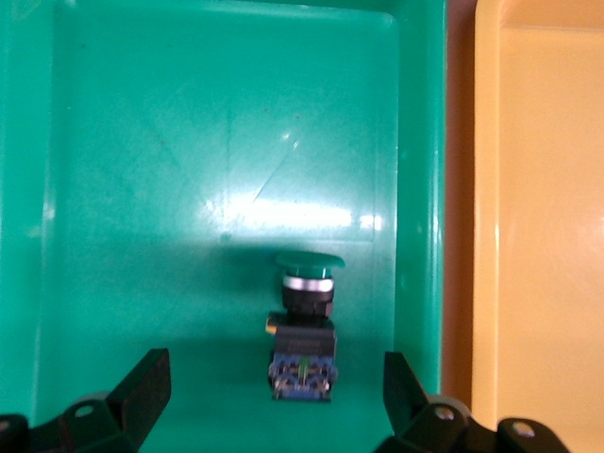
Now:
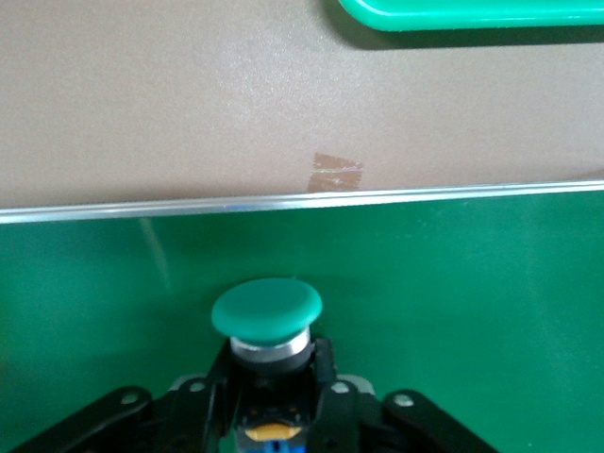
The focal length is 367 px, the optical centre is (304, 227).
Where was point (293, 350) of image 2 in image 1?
moved
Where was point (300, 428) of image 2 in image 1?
moved
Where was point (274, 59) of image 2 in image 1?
out of view
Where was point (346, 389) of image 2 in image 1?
on the gripper
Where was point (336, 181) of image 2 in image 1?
out of view
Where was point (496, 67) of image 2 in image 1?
out of view
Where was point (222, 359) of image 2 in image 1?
on the gripper
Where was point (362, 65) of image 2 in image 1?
out of view
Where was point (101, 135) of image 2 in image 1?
out of view
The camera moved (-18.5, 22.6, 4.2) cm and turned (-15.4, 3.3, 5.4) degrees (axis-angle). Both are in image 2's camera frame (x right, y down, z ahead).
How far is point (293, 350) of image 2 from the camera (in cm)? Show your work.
Same point in image 1: it moved, so can't triangulate
Estimated depth ≈ 12.8 cm
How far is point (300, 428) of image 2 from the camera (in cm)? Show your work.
Same point in image 1: it moved, so can't triangulate
Estimated depth ≈ 12.4 cm
